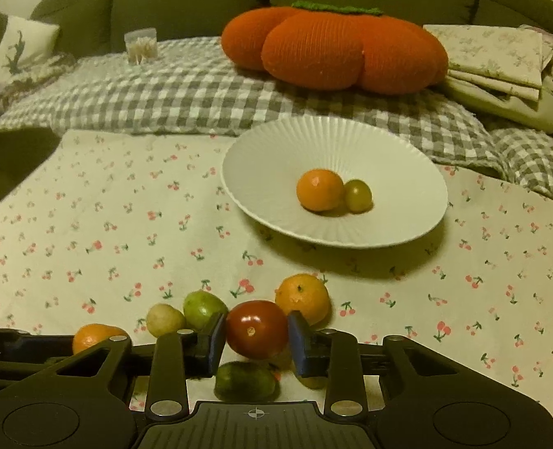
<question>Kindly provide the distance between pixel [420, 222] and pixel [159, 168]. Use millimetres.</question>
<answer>about 290 millimetres</answer>
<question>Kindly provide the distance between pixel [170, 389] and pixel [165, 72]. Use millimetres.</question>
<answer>about 495 millimetres</answer>
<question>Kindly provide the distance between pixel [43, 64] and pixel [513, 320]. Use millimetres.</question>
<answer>about 1272 millimetres</answer>
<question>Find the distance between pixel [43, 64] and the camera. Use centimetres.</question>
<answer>about 71.2 centimetres</answer>
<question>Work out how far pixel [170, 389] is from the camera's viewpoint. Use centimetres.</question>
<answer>about 6.1 centimetres</answer>
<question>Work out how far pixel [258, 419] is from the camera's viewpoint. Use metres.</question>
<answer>about 0.052 metres</answer>
